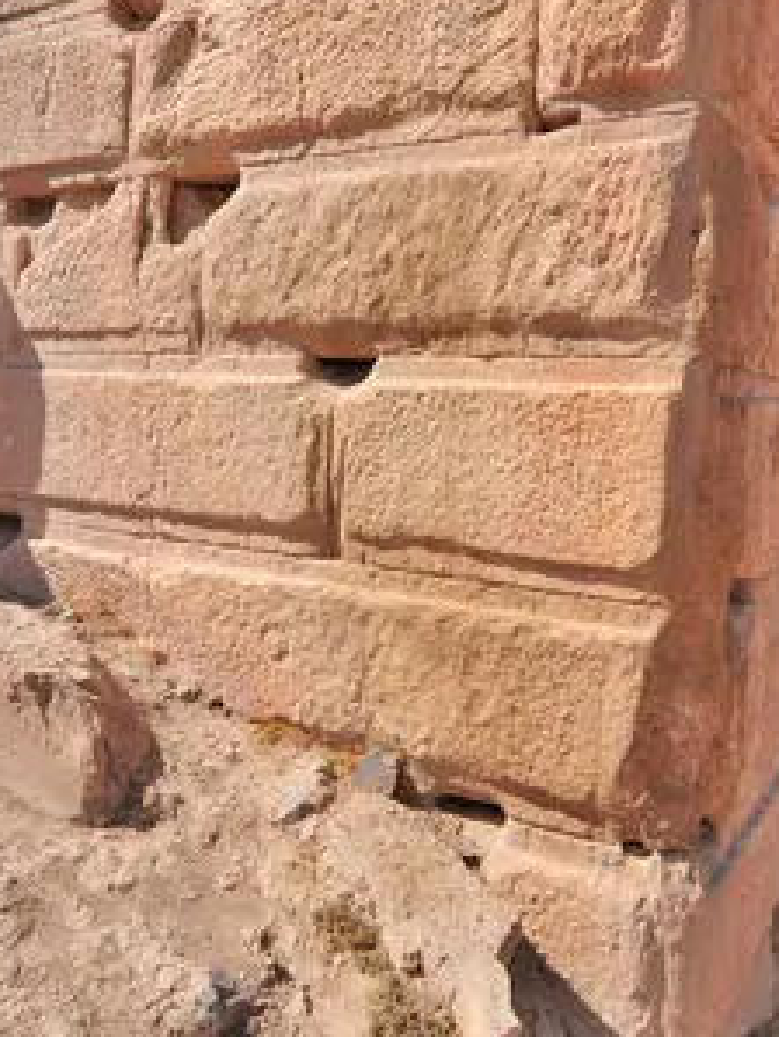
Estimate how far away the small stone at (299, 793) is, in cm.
256.4
